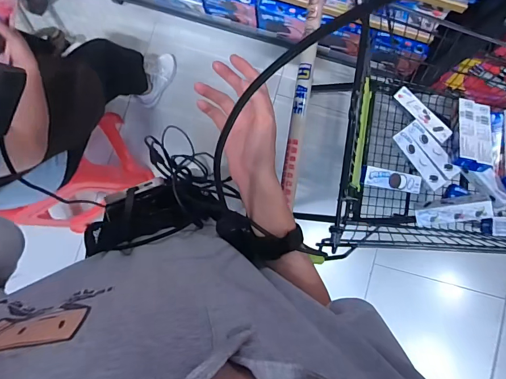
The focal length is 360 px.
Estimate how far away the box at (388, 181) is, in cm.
106.1
